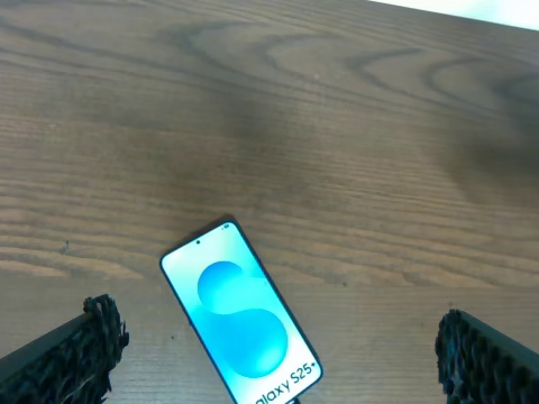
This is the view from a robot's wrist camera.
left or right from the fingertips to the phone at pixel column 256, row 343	left
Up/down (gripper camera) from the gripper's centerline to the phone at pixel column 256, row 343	down
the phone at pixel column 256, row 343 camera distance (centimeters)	30.5
